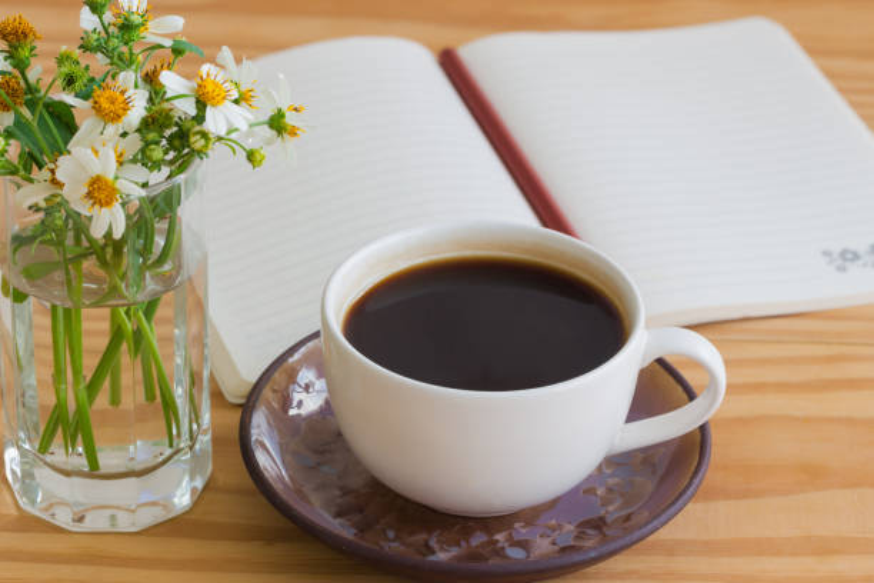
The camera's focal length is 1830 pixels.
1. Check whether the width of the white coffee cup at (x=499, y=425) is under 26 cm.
yep
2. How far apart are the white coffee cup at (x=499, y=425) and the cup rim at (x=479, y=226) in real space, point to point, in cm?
8.7 cm
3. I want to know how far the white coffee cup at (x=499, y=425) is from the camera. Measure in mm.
496 mm
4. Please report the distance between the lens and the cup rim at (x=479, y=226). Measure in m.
0.563 m
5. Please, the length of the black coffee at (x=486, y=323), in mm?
82 mm
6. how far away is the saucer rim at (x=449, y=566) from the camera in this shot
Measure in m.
0.497 m
